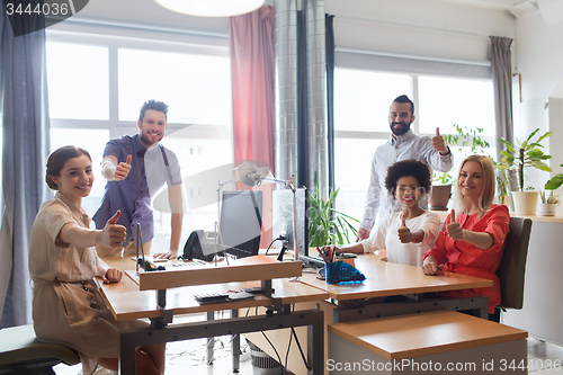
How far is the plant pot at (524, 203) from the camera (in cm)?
316.4
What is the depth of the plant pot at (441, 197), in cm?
375.4
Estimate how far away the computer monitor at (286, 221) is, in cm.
201.0
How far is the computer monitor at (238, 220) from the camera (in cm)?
205.3
